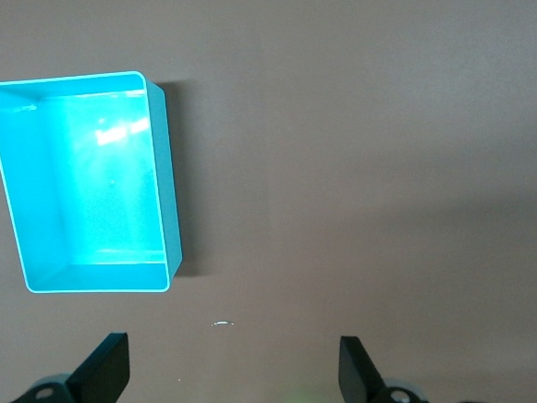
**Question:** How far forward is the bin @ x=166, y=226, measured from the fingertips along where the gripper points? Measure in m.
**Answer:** 0.395 m

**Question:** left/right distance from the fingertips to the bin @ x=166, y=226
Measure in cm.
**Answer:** Left by 13.0 cm

